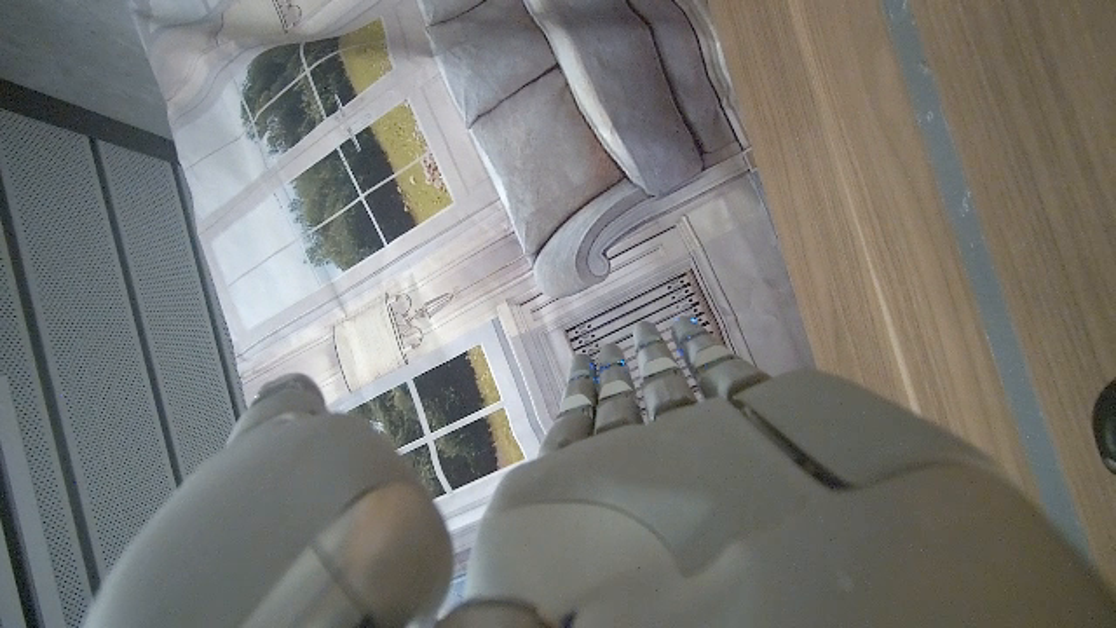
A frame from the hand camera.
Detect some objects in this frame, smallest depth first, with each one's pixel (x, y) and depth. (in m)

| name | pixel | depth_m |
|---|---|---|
| brown wooden panel | [883, 292] | 0.308 |
| grey perforated panel | [173, 311] | 1.153 |

